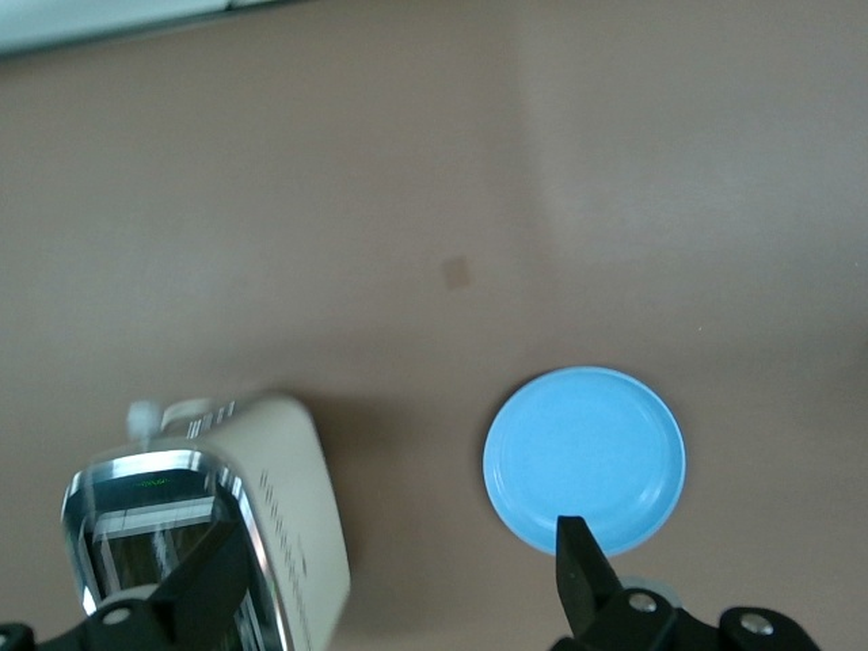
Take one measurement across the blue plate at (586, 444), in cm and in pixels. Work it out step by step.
Physical span ≈ 19.8 cm
Edges: (483, 461), (685, 461)
Span in the image = 685 - 483 = 202 px
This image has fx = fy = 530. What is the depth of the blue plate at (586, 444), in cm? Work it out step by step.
Distance from the camera = focal length * physical span / span in the image = 530 * 19.8 / 202 = 52.0 cm
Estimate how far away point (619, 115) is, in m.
0.50
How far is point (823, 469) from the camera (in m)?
0.52
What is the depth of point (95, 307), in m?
0.56
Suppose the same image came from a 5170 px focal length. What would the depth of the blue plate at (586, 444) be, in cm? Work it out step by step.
Distance from the camera = focal length * physical span / span in the image = 5170 * 19.8 / 202 = 506.8 cm
